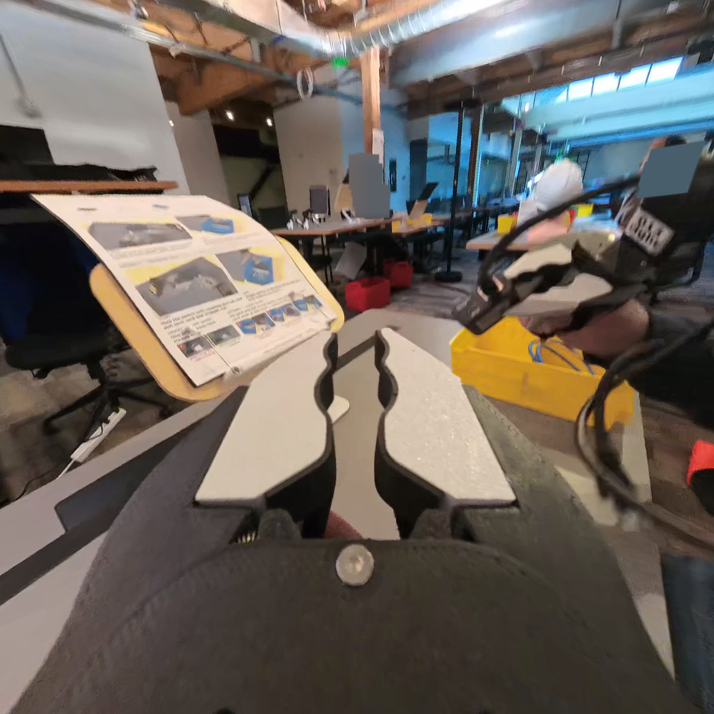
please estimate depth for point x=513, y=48 about 3.3 meters
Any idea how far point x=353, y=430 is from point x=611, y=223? about 2.5 meters
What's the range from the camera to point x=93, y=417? about 1.6 meters
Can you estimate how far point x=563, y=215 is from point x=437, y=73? about 3.4 meters
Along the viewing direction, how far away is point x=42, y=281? about 1.6 meters
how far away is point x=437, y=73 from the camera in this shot about 3.7 meters
